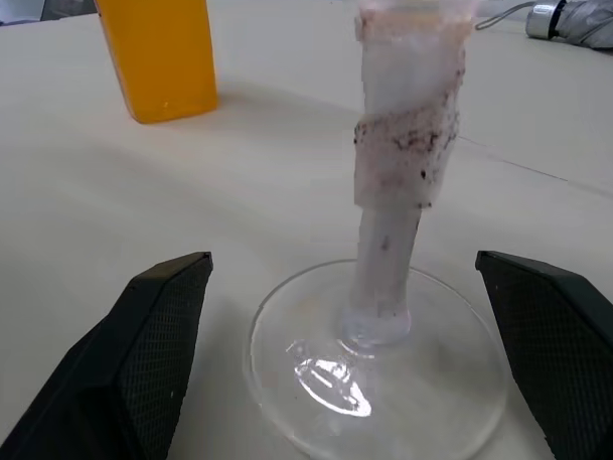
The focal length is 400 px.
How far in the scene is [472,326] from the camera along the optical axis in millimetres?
107

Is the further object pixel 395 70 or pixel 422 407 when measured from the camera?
pixel 422 407

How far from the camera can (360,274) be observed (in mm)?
95

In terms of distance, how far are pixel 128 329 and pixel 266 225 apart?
8.8 cm

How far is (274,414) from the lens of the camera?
90 millimetres

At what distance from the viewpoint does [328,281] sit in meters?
0.12

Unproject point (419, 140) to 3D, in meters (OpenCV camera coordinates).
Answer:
(0.020, -0.016, 0.069)

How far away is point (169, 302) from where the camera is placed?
7.3 centimetres

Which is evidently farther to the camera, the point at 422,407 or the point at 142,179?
the point at 142,179

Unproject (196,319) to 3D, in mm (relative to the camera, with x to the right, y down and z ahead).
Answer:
(-25, 20, 89)

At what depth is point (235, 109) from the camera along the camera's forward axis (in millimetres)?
248

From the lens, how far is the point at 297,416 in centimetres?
9.0

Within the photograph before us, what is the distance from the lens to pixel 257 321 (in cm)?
11.1

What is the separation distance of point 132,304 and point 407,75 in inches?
2.33

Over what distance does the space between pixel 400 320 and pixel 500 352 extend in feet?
0.09

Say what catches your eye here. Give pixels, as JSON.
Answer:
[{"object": "drink", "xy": [156, 46]}]

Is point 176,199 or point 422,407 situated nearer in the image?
point 422,407
